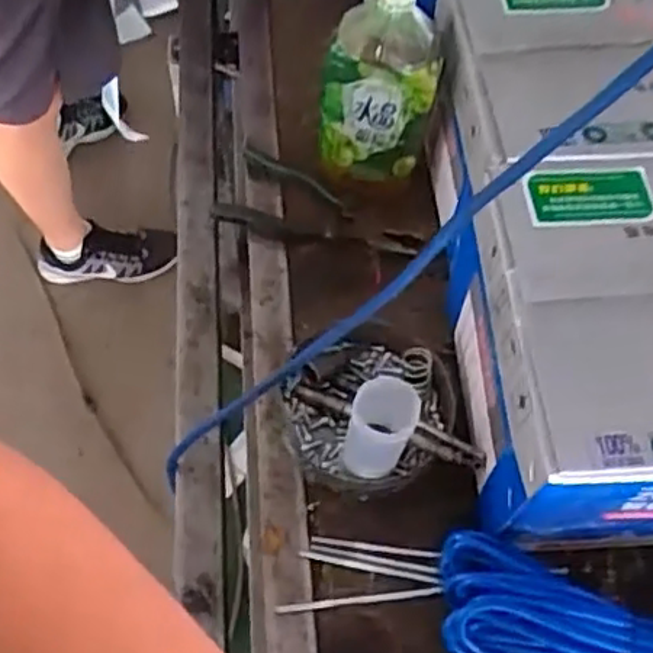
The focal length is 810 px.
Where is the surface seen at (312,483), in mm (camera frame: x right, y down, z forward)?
(-11, 123, 636)

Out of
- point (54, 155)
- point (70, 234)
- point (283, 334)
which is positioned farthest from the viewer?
point (70, 234)

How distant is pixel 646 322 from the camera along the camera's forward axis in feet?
1.737

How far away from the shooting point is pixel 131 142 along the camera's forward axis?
1.785 m

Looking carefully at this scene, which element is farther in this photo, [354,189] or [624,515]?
[354,189]

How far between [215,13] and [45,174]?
1.778ft

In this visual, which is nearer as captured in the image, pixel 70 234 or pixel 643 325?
pixel 643 325

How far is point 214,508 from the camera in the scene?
0.639 m

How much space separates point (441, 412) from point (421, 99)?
25.8 cm

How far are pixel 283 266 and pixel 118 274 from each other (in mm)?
982

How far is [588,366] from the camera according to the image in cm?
51.8

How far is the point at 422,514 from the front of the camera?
0.620 meters

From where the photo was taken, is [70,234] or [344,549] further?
[70,234]

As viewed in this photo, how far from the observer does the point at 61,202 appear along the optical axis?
4.976ft

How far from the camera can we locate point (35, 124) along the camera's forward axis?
1302 mm

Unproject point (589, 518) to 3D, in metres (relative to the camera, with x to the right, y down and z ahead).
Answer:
(0.179, 0.131, 0.561)

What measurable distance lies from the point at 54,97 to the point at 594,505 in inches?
42.05

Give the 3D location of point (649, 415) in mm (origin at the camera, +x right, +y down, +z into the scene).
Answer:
(194, 54, 496)

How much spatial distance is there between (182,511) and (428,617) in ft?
0.682

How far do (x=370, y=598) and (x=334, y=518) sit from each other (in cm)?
6.7

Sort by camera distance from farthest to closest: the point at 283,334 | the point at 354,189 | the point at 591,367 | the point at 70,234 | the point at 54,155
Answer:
the point at 70,234
the point at 54,155
the point at 354,189
the point at 283,334
the point at 591,367

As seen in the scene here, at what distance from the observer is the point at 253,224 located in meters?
0.770

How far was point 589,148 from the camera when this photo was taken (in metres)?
0.599
